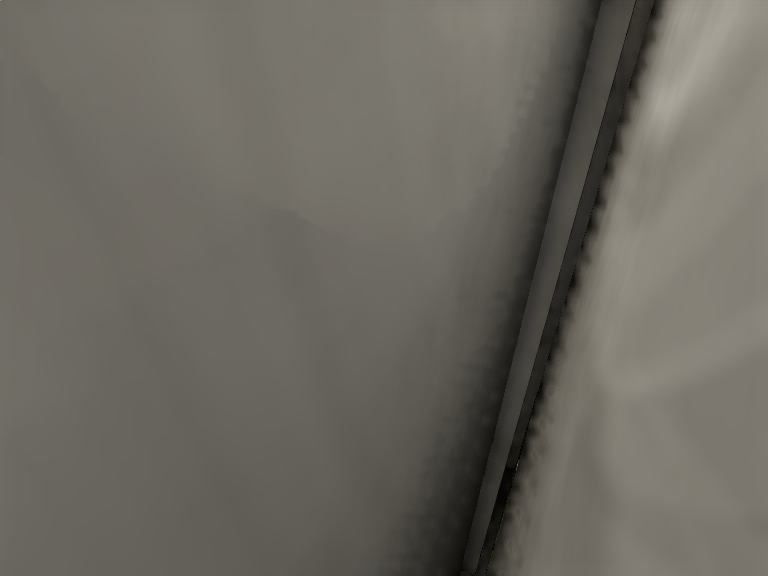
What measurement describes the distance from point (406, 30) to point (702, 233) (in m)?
0.128

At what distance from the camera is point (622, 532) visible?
8.2cm

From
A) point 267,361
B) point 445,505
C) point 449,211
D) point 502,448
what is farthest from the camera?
point 502,448

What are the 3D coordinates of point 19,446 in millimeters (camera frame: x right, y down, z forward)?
(-64, 28, 76)

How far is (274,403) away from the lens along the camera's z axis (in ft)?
0.486

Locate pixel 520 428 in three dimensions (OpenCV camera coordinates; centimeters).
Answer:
(68.4, 70.5, 216.5)

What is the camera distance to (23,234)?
68 mm

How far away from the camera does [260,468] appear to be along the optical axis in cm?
15.1

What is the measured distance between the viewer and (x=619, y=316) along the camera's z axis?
16.4cm

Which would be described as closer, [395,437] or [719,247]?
[719,247]

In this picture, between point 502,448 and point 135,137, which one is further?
point 502,448

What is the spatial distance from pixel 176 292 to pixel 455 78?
0.188m

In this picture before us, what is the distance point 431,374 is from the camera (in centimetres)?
35.5

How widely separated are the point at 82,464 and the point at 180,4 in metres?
0.092

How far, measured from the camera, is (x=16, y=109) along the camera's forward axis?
6.3 cm

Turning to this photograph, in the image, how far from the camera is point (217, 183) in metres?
0.100

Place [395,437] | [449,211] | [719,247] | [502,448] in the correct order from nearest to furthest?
1. [719,247]
2. [449,211]
3. [395,437]
4. [502,448]

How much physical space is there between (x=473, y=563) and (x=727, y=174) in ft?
6.851

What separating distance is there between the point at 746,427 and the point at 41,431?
107 mm

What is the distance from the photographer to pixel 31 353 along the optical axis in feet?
0.242

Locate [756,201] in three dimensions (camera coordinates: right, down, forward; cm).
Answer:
(5.4, -1.3, 6.3)

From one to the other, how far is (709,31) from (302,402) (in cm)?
19.5

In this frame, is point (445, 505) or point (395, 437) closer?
point (395, 437)
